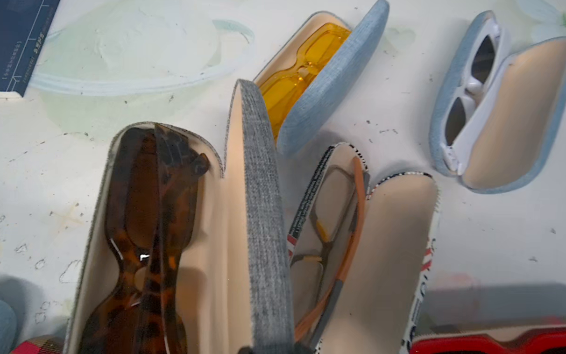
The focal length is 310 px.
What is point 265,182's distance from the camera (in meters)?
0.10

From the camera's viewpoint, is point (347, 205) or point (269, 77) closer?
point (347, 205)

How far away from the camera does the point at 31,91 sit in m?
0.34

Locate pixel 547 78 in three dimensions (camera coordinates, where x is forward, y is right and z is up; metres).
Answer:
(0.286, 0.234, 0.082)

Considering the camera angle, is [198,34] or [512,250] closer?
[512,250]

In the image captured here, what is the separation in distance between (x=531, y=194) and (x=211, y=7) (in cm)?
38.1

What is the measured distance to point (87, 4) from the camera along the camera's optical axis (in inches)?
15.19

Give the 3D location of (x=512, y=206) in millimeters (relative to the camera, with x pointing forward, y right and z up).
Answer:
(281, 200, -24)

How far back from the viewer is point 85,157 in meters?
0.30

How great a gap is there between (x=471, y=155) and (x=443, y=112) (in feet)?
0.17

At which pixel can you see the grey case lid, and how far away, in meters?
[257, 201], 0.102 meters

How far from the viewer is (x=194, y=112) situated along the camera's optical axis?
12.70 inches

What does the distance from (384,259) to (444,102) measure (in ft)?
0.43

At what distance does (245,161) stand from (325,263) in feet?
0.51

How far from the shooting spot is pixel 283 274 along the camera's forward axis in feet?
0.30

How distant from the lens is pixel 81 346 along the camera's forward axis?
0.367 feet

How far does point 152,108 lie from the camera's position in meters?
0.33

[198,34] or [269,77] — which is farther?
[198,34]
